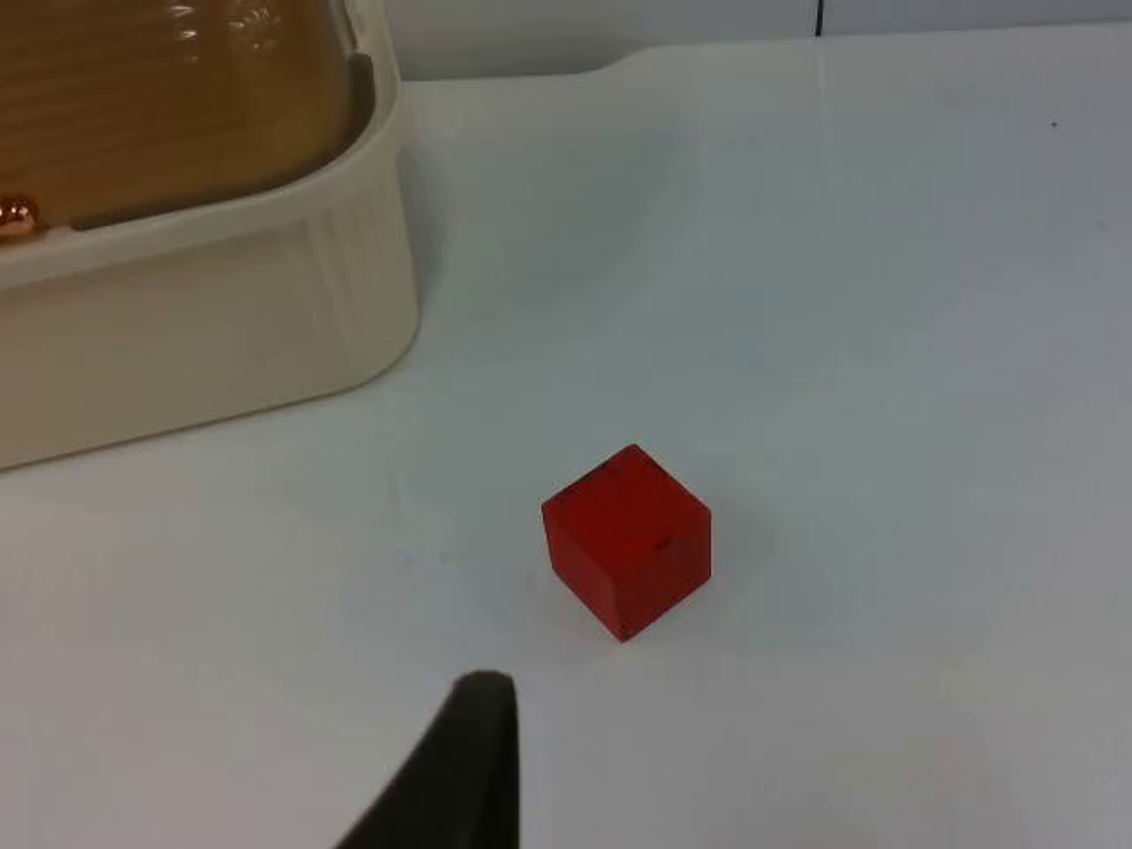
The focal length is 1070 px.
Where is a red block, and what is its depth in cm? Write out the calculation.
Pixel: (625, 540)
Edges: (583, 476), (678, 602)
Size in pixels = sqrt((678 - 583)^2 + (602 - 476)^2) = 158 px
True size ≈ 6.5 cm
Depth = focal length * true size / size in pixels = 1070 * 6.5 / 158 = 44.0 cm
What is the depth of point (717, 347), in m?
0.540
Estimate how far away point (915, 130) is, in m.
0.643
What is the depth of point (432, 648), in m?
0.442
